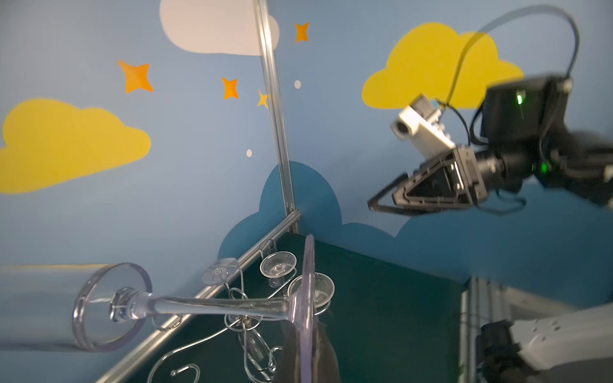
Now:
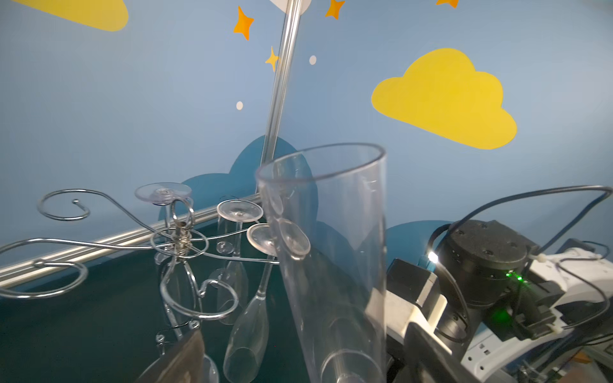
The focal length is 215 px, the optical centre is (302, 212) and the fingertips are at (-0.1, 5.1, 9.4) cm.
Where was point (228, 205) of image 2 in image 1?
[268, 260]
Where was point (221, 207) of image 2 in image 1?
[263, 264]
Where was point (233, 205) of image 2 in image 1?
[271, 259]
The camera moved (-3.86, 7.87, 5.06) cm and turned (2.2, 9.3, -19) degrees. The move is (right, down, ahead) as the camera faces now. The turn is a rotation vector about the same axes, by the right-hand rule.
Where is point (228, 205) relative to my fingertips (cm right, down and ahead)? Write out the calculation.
In image 1: (268, 260)
Lens distortion: small
With the camera's turn undone = (268, 260) rotated by (-2.2, -9.3, 19) degrees = (215, 251)
Shift in y = 251 - 205 = 46 px
Pixels from centre = 251 - 212 = 39 px
Depth = (focal length · move down - pixels from centre · move ahead) / shift = (215 · 7.87 - 39 · 5.06) / 46 = (1692.05 - 197.34) / 46 = 1494.71 / 46 = 32.5 cm
Right of the camera = (x - centre x) · depth / focal length = (228 - 302) · 32.5 / 215 = -11.2 cm
Down from the camera = (y - centre y) · depth / focal length = (205 - 212) · 32.5 / 215 = -1.1 cm
Offset = (right, down, depth) - fingertips = (-11.2, -1.1, 32.5) - (-0.1, 5.1, 9.4) = (-11.1, -6.2, 23.1) cm
Between the fingers? no
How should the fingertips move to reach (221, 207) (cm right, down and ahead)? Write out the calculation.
In image 1: (263, 264)
Lens distortion: small
With the camera's turn undone = (263, 264) rotated by (-2.2, -9.3, 19) degrees = (208, 253)
Shift in y = 253 - 207 = 46 px
Pixels from centre = 253 - 212 = 41 px
Depth = (focal length · move down - pixels from centre · move ahead) / shift = (215 · 7.87 - 41 · 5.06) / 46 = (1692.05 - 207.46) / 46 = 1484.59 / 46 = 32.3 cm
Right of the camera = (x - centre x) · depth / focal length = (221 - 302) · 32.3 / 215 = -12.2 cm
Down from the camera = (y - centre y) · depth / focal length = (207 - 212) · 32.3 / 215 = -0.8 cm
Offset = (right, down, depth) - fingertips = (-12.2, -0.8, 32.3) - (-0.1, 5.1, 9.4) = (-12.1, -5.9, 22.9) cm
Between the fingers? no
